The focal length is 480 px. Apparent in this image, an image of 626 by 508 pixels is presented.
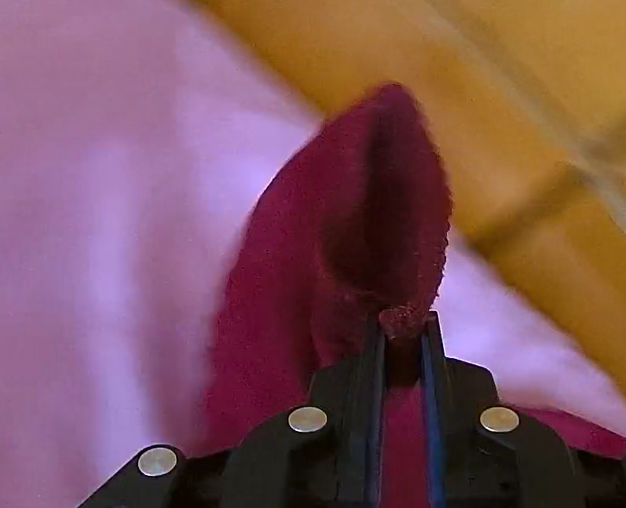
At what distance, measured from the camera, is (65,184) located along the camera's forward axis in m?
0.25

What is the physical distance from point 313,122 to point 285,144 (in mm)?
56

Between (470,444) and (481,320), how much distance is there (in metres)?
0.35

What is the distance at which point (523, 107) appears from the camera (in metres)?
0.40

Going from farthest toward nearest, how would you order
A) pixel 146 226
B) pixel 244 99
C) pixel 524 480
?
pixel 244 99, pixel 146 226, pixel 524 480

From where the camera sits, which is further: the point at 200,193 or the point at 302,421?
the point at 200,193

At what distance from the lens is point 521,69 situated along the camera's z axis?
0.38 metres

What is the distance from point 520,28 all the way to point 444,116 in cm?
11.1

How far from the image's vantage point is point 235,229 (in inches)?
12.06

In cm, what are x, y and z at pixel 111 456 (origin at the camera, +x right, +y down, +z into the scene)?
(-9.5, 9.2, 19.5)

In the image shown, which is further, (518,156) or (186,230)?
(518,156)

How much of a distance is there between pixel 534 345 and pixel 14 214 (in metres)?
0.43

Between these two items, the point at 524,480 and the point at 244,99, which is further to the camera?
the point at 244,99

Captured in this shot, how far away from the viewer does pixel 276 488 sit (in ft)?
0.21

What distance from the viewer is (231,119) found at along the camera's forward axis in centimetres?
35.1

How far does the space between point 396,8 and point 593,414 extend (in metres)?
0.45

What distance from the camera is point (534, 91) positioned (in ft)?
1.26

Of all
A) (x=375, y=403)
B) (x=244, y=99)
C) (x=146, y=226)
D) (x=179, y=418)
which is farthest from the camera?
(x=244, y=99)

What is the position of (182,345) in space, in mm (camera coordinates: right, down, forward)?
(-69, 48, 247)

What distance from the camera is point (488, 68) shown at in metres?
0.39

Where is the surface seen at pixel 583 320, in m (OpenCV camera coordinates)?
(0.309, 0.084, 0.497)

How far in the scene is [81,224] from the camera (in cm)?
24.4

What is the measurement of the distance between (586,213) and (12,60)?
512 millimetres
